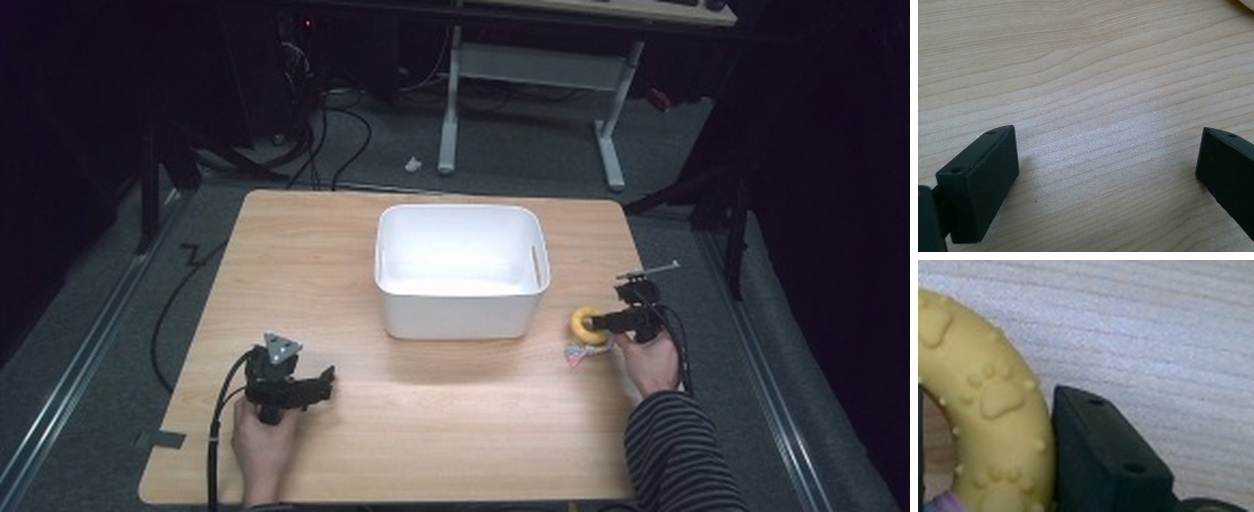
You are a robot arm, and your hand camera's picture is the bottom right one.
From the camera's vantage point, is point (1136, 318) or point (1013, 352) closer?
point (1013, 352)

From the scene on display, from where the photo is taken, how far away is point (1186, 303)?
0.469 ft

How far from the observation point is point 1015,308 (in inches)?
5.39

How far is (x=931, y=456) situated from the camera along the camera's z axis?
112 mm

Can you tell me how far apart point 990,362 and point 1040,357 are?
0.042 meters

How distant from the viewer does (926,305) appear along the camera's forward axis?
0.093 m

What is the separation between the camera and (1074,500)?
89 mm

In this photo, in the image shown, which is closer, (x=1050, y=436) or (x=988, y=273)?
(x=1050, y=436)

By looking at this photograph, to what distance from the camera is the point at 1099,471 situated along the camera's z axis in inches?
3.13

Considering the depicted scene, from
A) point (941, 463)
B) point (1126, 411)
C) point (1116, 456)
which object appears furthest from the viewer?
point (1126, 411)

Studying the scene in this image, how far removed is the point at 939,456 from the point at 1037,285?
52mm

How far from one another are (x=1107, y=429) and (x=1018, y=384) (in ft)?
0.057

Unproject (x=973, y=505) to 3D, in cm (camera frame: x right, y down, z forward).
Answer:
(-1.9, 2.0, 8.8)

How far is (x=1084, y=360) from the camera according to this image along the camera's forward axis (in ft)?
0.447

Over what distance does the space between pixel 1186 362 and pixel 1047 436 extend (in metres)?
0.055

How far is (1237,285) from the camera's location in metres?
0.146

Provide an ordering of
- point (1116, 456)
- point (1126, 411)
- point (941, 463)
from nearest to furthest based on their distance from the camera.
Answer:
point (1116, 456) < point (941, 463) < point (1126, 411)

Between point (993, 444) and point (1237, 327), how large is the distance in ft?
0.251

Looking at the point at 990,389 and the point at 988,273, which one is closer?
the point at 990,389

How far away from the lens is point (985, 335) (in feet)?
0.312

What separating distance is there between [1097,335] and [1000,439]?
2.13 inches

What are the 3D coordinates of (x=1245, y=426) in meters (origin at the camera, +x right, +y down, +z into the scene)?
(0.035, 0.010, 0.138)

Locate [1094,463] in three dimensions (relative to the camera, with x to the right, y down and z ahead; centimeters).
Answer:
(0.1, 1.1, 8.1)
